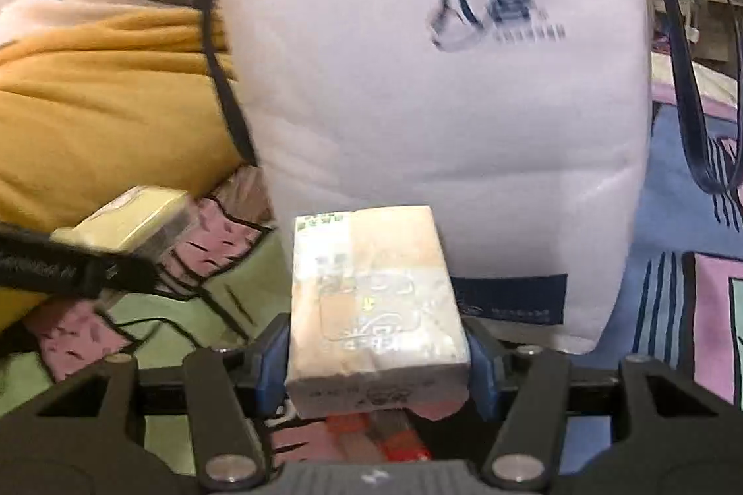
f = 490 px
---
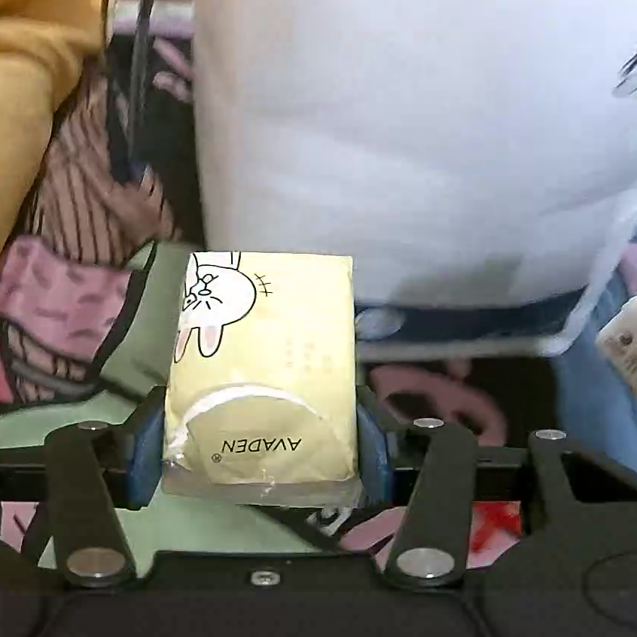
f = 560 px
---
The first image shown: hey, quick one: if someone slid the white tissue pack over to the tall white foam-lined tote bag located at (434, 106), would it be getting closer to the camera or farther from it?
farther

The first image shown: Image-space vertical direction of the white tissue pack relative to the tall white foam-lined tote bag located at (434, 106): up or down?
down

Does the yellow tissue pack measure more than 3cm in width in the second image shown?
Yes

